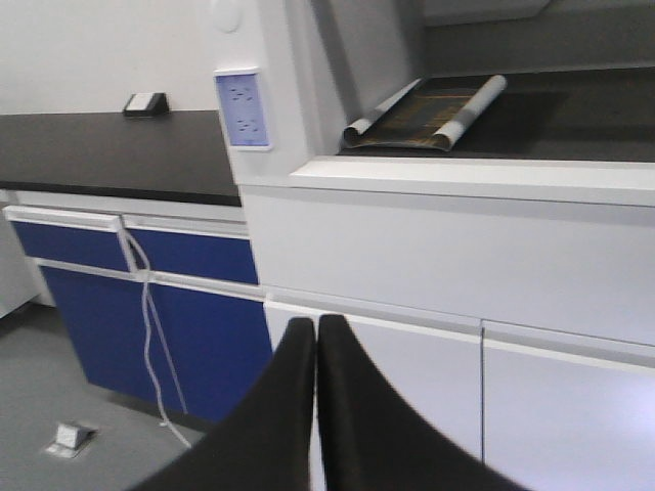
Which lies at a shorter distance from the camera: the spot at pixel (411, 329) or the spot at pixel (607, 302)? the spot at pixel (607, 302)
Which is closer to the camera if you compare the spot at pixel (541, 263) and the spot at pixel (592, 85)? the spot at pixel (541, 263)
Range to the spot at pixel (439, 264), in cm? 70 cm
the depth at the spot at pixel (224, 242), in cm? 104 cm
